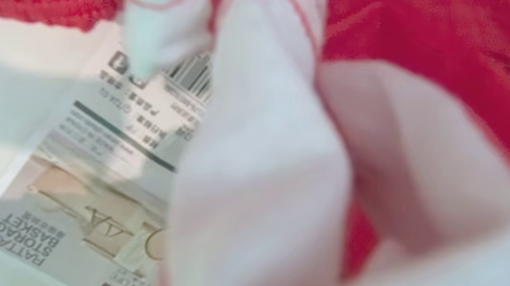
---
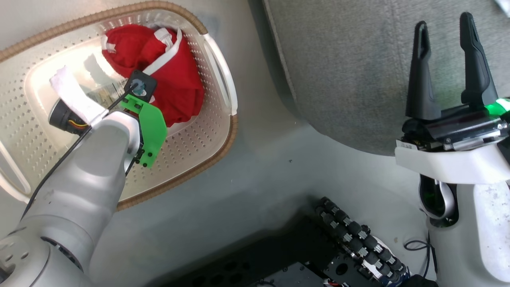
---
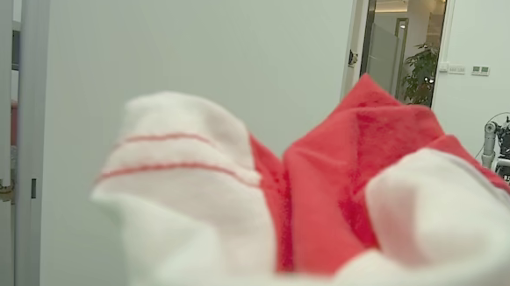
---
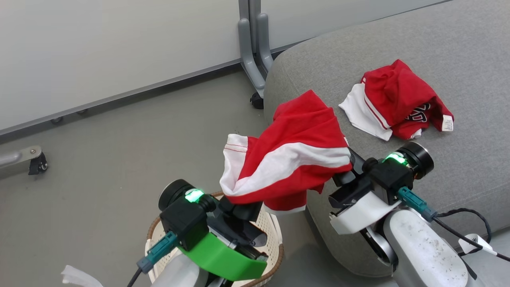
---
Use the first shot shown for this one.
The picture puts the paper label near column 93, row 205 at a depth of 14.8 cm.
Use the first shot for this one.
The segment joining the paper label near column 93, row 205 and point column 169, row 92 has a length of 4.3 cm.
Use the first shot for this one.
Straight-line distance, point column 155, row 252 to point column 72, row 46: 7.0 cm.
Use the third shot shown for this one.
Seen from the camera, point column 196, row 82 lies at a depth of 102.4 cm.
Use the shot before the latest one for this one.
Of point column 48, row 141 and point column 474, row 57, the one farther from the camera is point column 474, row 57.
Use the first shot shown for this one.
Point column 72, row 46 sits 13.3 cm from the camera.
